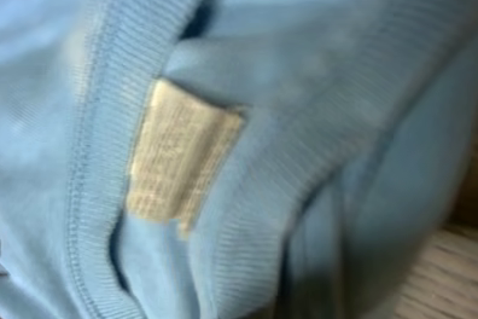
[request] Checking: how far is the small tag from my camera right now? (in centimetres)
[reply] 10.3
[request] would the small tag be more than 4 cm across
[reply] No
